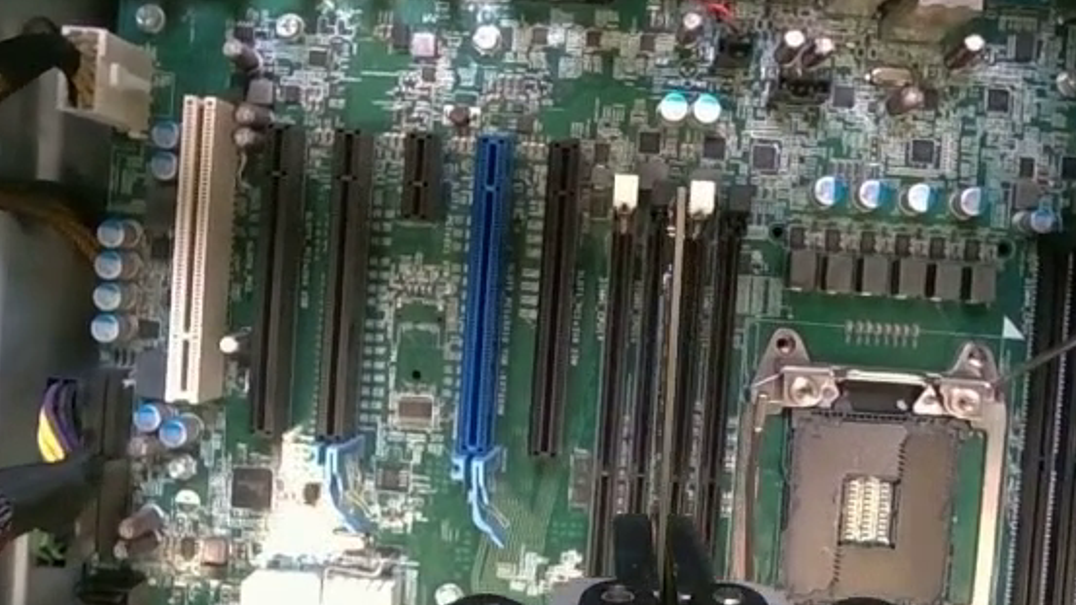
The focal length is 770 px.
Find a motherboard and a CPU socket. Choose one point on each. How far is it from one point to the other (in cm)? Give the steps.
Motherboard: pixel (444, 123), depth ≈ 22.5 cm
CPU socket: pixel (868, 483), depth ≈ 22.3 cm
Difference in the image plane ≈ 16.3 cm
Depth difference = 22.5 - 22.3 = 0.2 cm
Straight-line distance = √(difference in the image plane² + depth difference²) = √(16.3² + 0.2²) = 16.3 cm
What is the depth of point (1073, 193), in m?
0.219
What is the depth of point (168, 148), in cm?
21.9
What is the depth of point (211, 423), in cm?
22.8
